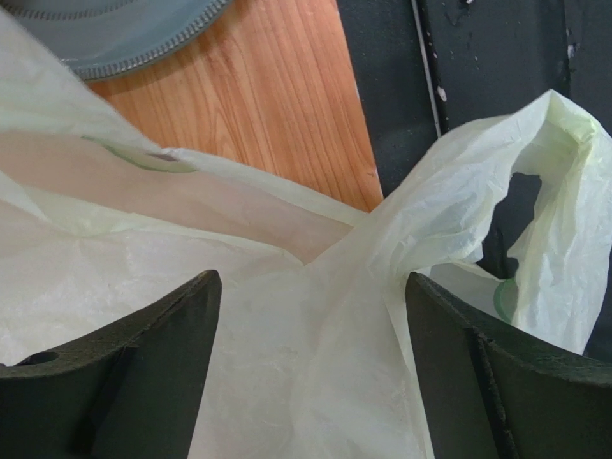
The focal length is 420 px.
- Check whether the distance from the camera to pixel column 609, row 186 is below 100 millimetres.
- no
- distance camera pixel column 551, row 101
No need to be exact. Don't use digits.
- one hundred thirty-five millimetres
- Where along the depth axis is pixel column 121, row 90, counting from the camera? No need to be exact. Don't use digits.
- two hundred thirteen millimetres
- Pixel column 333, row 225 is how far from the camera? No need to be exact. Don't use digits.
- two hundred twenty-eight millimetres
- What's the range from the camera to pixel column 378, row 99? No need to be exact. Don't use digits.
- two hundred twelve millimetres
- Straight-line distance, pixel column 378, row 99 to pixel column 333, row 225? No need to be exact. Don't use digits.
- seventy millimetres
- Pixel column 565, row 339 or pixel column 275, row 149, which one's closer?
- pixel column 565, row 339
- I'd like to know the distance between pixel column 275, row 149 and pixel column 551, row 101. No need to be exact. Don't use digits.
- one hundred twenty-nine millimetres
